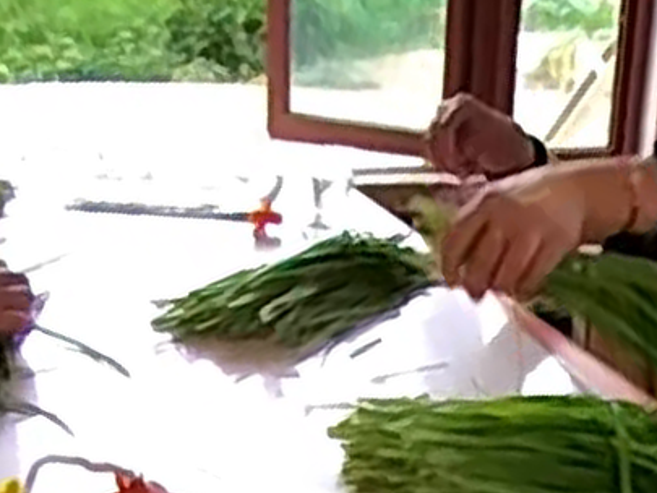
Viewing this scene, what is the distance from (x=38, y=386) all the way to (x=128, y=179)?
0.552 meters

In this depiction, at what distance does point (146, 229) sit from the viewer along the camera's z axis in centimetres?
139.4

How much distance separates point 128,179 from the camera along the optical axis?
1.535 metres

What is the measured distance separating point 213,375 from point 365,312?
160 millimetres

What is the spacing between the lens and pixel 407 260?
1.219 metres

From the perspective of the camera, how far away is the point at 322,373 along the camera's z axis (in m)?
1.060

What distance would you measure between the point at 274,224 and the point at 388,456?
62.0 cm

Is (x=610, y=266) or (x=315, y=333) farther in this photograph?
(x=315, y=333)

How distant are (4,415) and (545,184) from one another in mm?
441

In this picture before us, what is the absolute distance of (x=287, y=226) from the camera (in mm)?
1416

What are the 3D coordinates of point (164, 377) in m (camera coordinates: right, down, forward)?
(-0.142, 0.114, 1.076)

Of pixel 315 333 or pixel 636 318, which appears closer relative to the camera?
pixel 636 318

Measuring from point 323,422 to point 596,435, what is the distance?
9.17 inches

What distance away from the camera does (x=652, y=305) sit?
2.743 feet

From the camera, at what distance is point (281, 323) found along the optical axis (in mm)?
1092

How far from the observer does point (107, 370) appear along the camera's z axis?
1031 mm

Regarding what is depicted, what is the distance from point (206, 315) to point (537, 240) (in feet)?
1.175

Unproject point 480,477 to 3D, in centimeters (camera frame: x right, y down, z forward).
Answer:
(9.6, 14.5, 77.3)

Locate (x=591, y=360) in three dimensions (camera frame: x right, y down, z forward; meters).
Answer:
(0.254, 0.111, 1.199)

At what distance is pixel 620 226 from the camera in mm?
887
